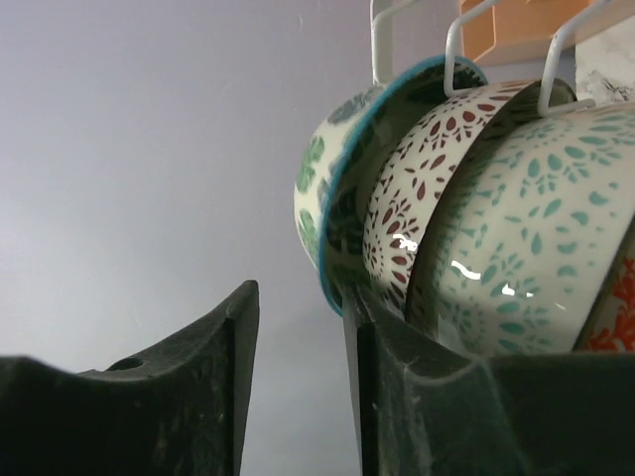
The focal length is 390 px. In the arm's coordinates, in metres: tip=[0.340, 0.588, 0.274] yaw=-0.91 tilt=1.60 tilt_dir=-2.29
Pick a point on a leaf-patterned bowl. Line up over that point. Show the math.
Leaf-patterned bowl: pixel (424, 161)
Where the gripper would land: (330, 285)
Gap right in the image ≈ -0.041 m (measured in the arm's xy plane; from this camera angle, the point appears right of the landing spot)
Gap up in the image ≈ -0.023 m (measured in the arm's xy plane; from this camera angle, the point appears above the landing spot)
Image right, in the arm's axes = (cos(yaw), sin(yaw)) = (cos(-0.91), sin(-0.91)) = (0.614, -0.790)
Image up, in the arm's axes = (-sin(yaw), cos(yaw)) = (0.790, 0.614)
Move = gap right × image right + gap up × image up = -0.041 × (0.614, -0.790) + (-0.023) × (0.790, 0.614) = (-0.043, 0.018) m
Target = tip + move = (0.340, 0.588) + (-0.043, 0.018) = (0.297, 0.606) m
Distance to move = √((-0.043)² + 0.018²) = 0.047 m
Lined up to begin with (within 0.02 m)? 0.047 ≥ 0.02, so no
